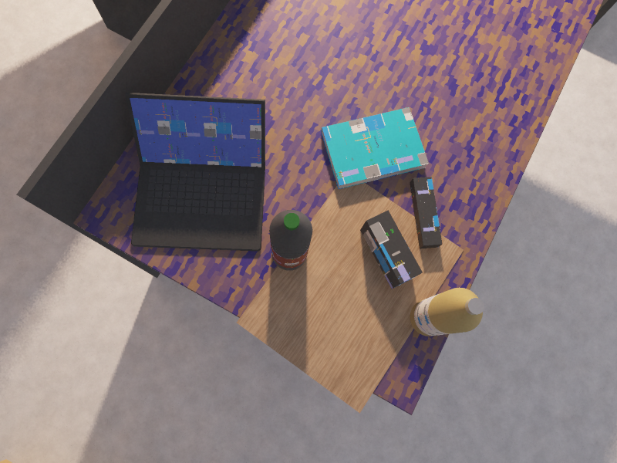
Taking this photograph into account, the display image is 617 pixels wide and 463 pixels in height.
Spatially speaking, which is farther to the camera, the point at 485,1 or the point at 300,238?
the point at 485,1

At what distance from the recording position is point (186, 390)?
1953 mm

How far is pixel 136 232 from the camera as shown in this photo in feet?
3.96

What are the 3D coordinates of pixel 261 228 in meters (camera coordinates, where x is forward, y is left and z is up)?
(1.228, 0.116, 0.007)

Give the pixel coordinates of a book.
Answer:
[374, 147]

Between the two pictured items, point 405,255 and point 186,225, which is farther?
point 186,225

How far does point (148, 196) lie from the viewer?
123.1cm

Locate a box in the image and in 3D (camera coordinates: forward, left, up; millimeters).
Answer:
(426, 213), at (1231, -294, 45)

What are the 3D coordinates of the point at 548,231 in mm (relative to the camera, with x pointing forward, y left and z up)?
(2188, -1068, -2)

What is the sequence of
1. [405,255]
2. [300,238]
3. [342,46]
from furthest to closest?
[342,46]
[405,255]
[300,238]

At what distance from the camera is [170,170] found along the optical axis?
1251 millimetres

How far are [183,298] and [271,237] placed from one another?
116.6 cm

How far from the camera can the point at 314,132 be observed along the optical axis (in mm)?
1309

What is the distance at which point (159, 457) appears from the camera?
1.89 meters

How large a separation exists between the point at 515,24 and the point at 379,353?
3.332 feet

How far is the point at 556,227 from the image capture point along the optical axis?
2195mm

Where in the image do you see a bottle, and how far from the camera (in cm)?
[447, 312], 95.8 cm

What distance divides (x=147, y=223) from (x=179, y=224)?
77 mm

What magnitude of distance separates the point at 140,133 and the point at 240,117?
24.7cm

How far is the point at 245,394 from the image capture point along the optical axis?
1.96 metres
